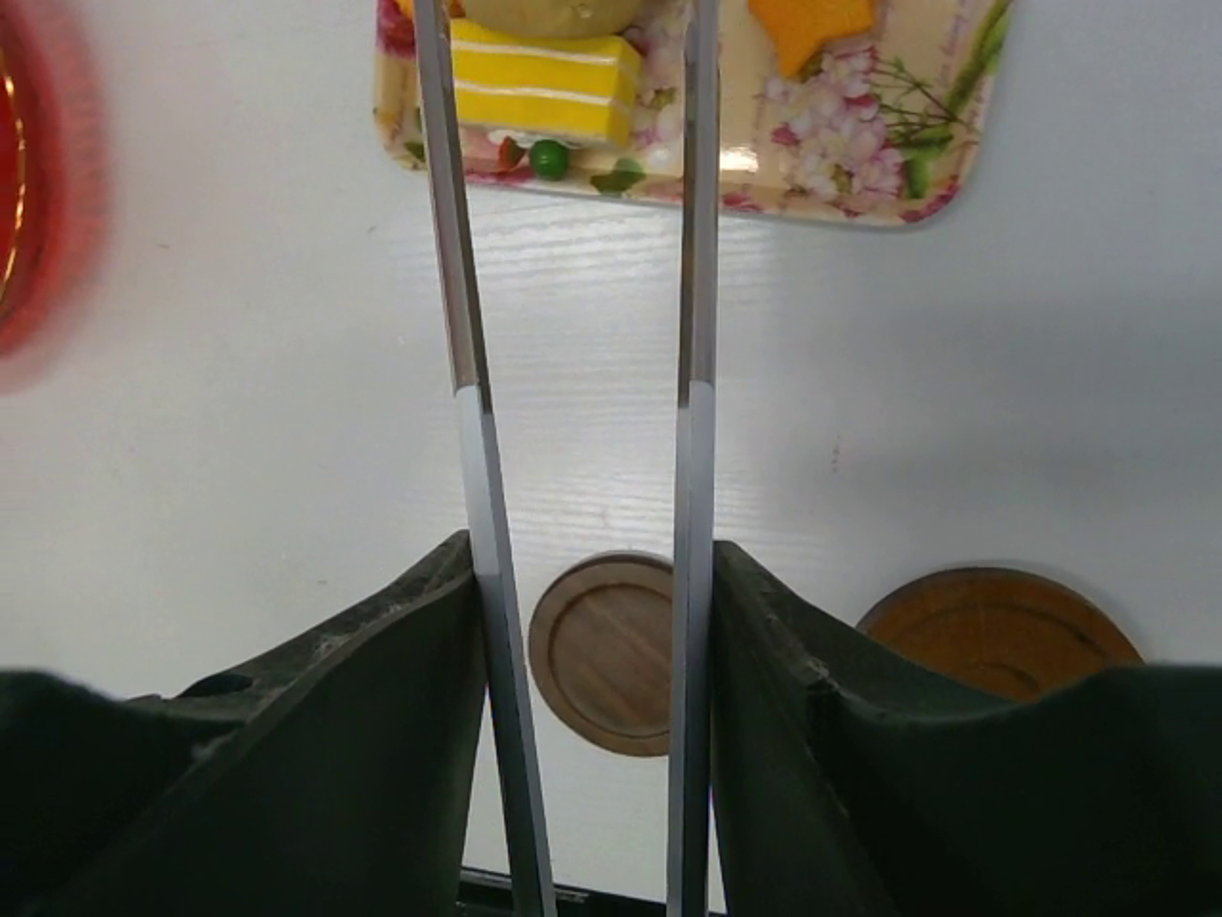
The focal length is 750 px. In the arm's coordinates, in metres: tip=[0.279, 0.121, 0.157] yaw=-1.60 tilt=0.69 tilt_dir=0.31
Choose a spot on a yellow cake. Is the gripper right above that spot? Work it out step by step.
Yellow cake: at (566, 90)
Where the gripper would land: (701, 420)
Gap right in the image ~ -0.045 m
Gap up in the image ~ 0.114 m
Image right, in the arm's axes = (cos(yaw), sin(yaw)) = (cos(-1.60), sin(-1.60)) = (-0.029, -1.000)
Image up, in the arm's axes = (-sin(yaw), cos(yaw)) = (1.000, -0.029)
Move = gap right * image right + gap up * image up = -0.045 * (-0.029, -1.000) + 0.114 * (1.000, -0.029) = (0.115, 0.042) m
Target = tip + move = (0.279, 0.121) + (0.115, 0.042) = (0.394, 0.163) m
Distance to move = sqrt(0.115**2 + 0.042**2) = 0.122 m
Lined up (within 0.02 m)? 0.122 >= 0.02, so no
